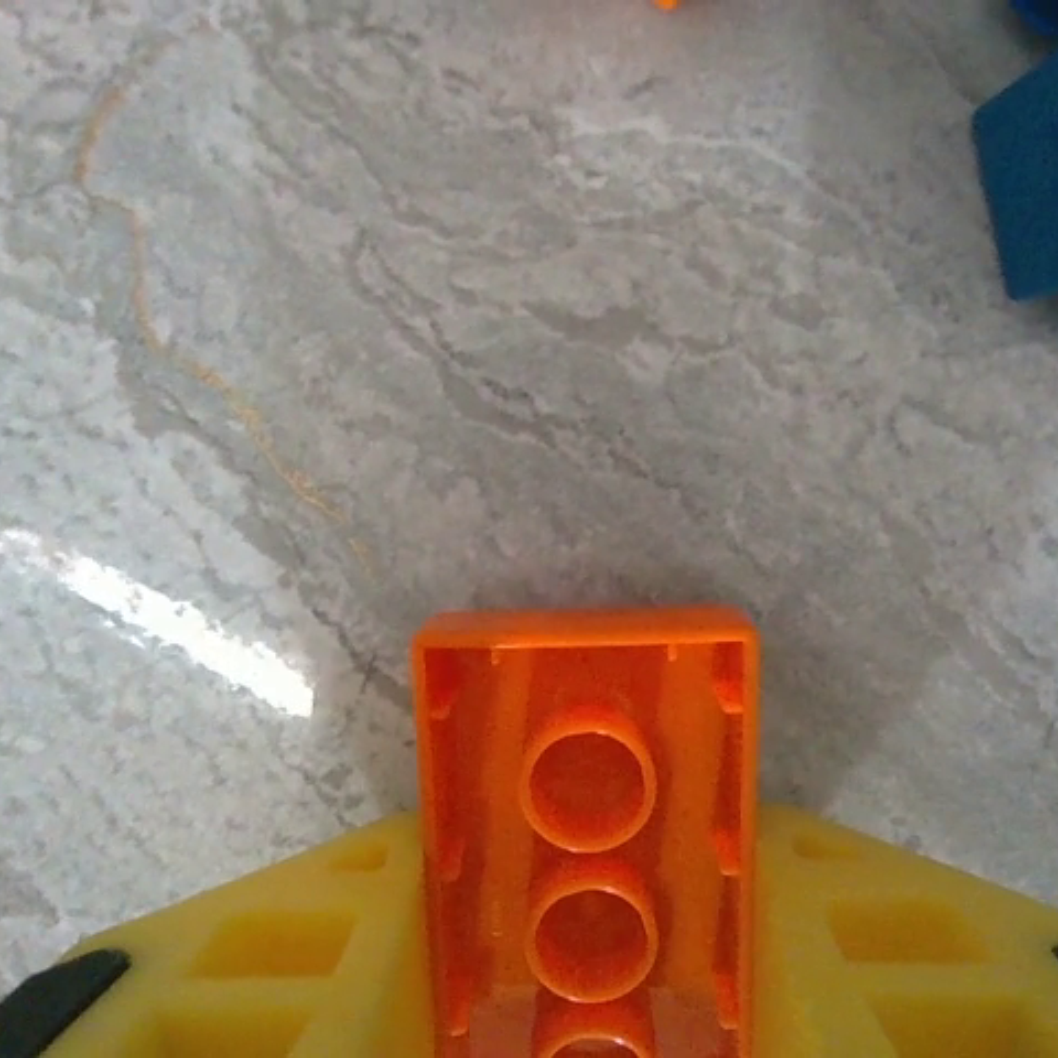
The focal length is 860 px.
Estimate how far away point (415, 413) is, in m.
0.089
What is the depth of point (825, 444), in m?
0.090
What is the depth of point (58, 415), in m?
0.089
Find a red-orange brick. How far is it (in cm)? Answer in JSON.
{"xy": [585, 818], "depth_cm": 8.1}
